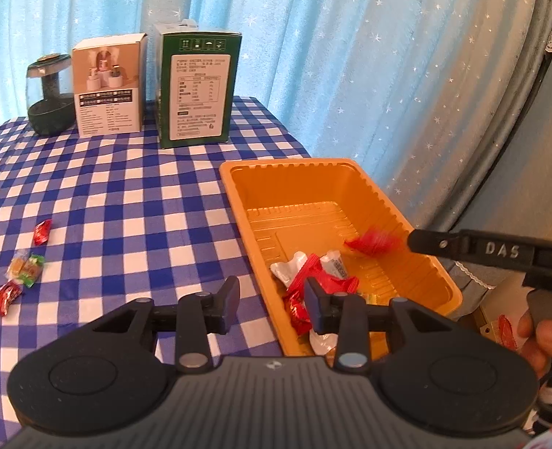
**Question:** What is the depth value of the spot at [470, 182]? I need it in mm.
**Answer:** ~931 mm.

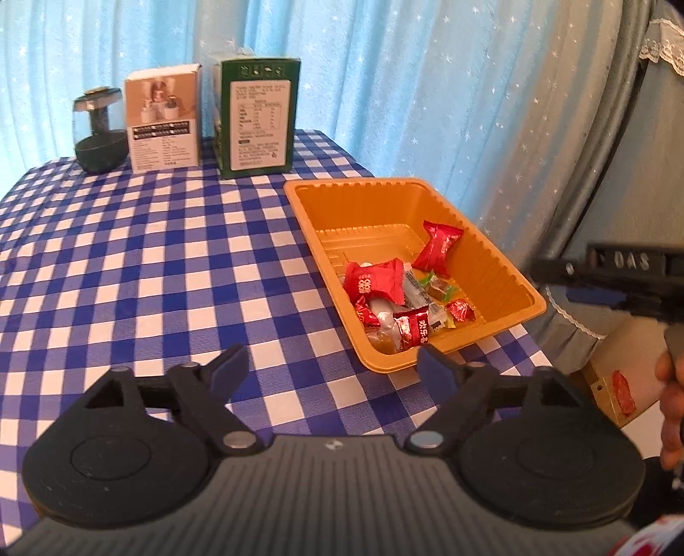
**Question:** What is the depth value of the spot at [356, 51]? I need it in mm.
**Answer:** ~686 mm.

